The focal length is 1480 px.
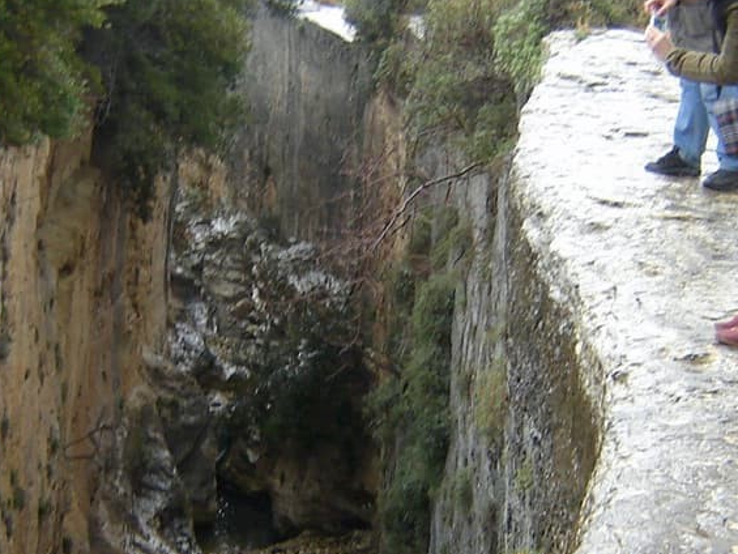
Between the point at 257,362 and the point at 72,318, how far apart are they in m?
6.68

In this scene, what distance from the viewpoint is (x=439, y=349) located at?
41.2 feet

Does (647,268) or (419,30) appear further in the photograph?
(419,30)

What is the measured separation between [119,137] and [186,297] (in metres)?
7.28

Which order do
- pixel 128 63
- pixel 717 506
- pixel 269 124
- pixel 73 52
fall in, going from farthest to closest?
1. pixel 269 124
2. pixel 128 63
3. pixel 73 52
4. pixel 717 506

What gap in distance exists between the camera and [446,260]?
42.0 ft

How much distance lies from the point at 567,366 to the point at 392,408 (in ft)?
26.2

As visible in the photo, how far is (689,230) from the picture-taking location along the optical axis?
6504 millimetres

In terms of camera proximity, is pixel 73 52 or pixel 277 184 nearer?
pixel 73 52

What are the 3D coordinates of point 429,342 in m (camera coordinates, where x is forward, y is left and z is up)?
(12.66, -0.51, -0.57)

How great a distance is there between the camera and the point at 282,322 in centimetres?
1993

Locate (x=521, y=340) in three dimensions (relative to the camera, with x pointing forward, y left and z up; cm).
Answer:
(740, -76, -32)

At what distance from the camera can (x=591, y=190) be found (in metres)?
7.03

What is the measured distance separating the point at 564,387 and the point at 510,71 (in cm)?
563

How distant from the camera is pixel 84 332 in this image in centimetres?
1328

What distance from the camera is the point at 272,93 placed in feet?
74.3

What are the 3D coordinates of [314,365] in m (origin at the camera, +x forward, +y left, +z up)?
(18.78, 0.70, -1.12)

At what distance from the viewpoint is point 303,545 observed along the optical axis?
1823cm

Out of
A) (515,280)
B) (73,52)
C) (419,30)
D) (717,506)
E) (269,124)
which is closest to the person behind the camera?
(717,506)

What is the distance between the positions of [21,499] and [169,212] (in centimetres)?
693

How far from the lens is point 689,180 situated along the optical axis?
7.13 meters

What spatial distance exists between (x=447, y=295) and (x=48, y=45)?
171 inches
